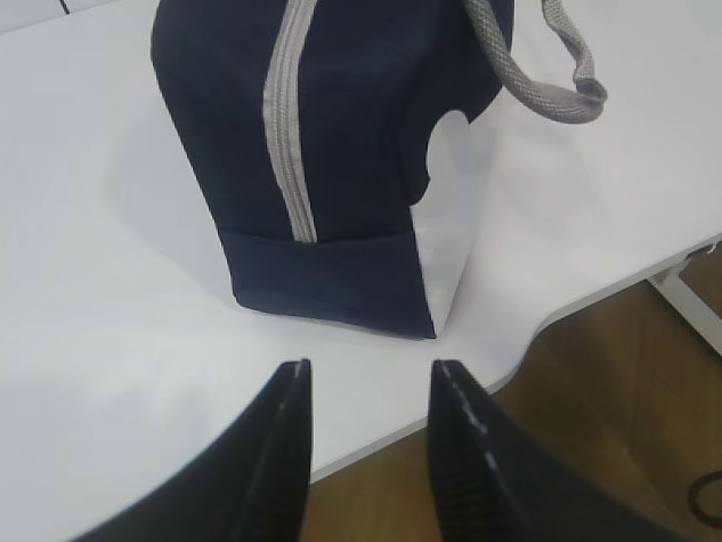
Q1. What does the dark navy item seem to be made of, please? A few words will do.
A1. Fabric

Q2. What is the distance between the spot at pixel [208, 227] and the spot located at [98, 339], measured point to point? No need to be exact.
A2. 11 centimeters.

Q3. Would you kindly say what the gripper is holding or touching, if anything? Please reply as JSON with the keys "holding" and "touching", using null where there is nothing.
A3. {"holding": null, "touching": null}

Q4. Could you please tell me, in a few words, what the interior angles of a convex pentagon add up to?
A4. 540 degrees

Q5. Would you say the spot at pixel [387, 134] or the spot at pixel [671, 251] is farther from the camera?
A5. The spot at pixel [671, 251].

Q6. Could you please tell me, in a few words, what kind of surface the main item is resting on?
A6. A white tabletop

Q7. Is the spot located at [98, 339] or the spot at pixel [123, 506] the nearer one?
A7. The spot at pixel [123, 506].

